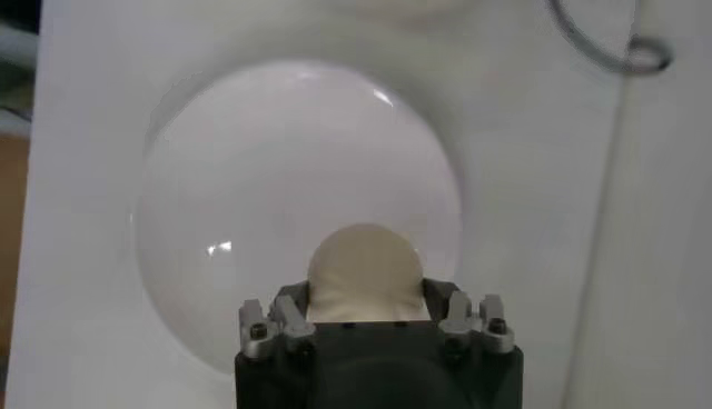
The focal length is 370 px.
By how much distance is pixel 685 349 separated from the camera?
1.128 feet

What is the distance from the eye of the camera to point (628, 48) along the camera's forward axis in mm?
422

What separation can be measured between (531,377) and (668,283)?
0.589ft

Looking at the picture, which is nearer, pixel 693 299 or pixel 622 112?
pixel 693 299

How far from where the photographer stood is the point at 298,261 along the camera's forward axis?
1.247ft

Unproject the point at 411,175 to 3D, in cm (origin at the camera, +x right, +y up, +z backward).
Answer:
(5.5, 3.7, -38.3)

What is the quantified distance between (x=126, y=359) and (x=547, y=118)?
516mm

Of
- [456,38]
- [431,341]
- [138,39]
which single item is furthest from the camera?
[456,38]

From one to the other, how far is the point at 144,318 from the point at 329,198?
0.220 metres

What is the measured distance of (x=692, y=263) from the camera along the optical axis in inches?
14.17

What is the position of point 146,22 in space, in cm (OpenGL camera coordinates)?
(-19.9, 17.6, -34.0)

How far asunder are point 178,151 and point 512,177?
348 millimetres

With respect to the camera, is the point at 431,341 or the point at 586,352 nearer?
the point at 431,341

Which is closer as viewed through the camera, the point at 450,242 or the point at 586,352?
the point at 450,242

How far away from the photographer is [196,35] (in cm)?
34.8

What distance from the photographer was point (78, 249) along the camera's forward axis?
0.347m

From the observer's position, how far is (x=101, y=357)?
1.174 ft

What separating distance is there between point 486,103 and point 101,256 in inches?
16.68

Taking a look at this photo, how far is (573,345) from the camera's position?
17.51 inches

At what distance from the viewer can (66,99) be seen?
1.097 feet

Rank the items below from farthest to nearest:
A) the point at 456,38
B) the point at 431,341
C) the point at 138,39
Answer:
the point at 456,38 > the point at 138,39 > the point at 431,341

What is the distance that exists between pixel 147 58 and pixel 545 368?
551 mm

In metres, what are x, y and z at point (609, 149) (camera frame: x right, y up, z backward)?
(0.297, 0.073, -0.430)
